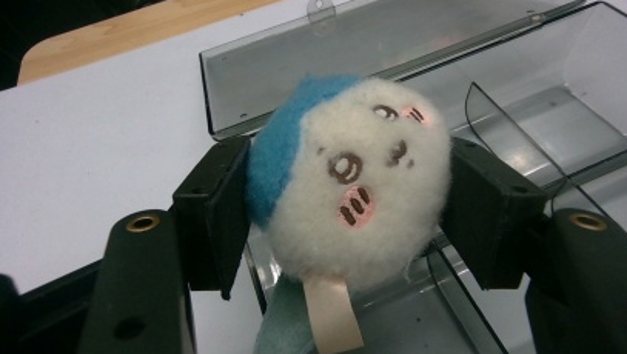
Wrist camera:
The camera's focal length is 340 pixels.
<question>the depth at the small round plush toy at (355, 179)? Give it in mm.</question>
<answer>roughly 76 millimetres</answer>
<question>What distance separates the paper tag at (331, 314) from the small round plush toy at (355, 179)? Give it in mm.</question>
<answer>roughly 31 millimetres</answer>
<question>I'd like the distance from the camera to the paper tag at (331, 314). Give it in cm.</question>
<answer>roughly 8 centimetres</answer>
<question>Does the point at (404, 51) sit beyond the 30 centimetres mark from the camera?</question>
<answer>no</answer>
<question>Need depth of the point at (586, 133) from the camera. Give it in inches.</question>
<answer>roughly 6 inches</answer>
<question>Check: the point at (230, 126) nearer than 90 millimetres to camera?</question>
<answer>no</answer>
